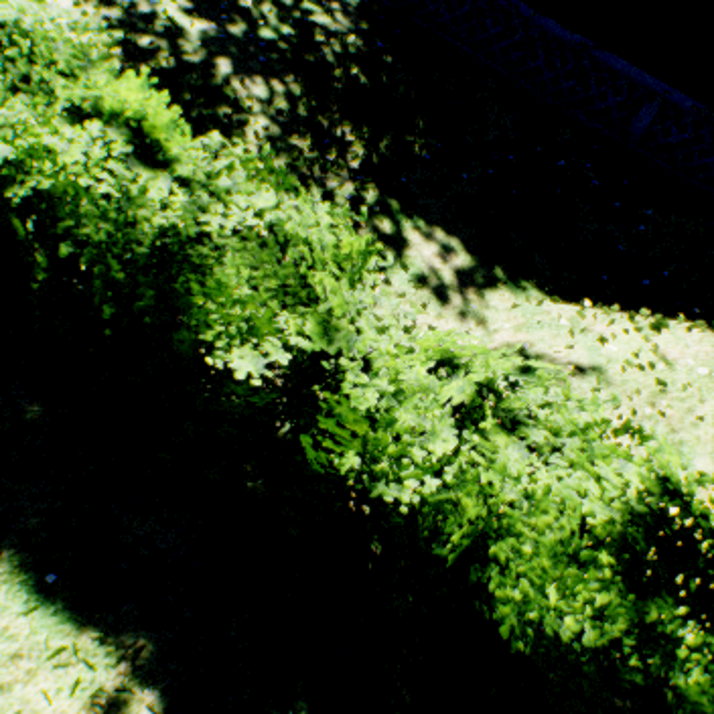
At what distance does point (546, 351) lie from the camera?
226 inches

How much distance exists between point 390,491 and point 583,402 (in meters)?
1.16

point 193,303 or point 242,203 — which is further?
point 242,203

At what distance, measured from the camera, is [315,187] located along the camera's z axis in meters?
6.94

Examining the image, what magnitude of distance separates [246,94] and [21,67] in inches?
166

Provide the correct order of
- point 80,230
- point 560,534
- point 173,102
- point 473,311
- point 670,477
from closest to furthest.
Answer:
1. point 560,534
2. point 670,477
3. point 80,230
4. point 473,311
5. point 173,102

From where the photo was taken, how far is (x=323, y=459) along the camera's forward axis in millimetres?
3015

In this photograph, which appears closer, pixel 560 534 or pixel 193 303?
pixel 560 534

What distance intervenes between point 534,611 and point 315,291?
6.23 ft

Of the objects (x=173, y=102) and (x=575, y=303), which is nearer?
(x=575, y=303)

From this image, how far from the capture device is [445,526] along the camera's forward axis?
114 inches

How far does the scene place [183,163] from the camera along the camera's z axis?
4057mm

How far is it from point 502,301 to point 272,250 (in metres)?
3.43

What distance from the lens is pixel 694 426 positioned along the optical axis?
17.2ft

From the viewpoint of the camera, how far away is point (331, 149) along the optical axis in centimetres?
750

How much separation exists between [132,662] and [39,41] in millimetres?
3551

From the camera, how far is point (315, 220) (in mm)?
3628

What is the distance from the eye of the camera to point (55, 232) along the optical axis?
11.8 feet

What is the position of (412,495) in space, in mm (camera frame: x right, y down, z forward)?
(269, 629, 2894)

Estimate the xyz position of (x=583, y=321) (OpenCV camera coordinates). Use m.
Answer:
(2.21, -0.34, 6.05)

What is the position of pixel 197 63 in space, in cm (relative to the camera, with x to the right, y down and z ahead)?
(-179, -341, 796)

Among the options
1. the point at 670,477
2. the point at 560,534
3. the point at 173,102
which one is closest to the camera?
the point at 560,534

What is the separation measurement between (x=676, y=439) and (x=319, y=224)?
3.47 m
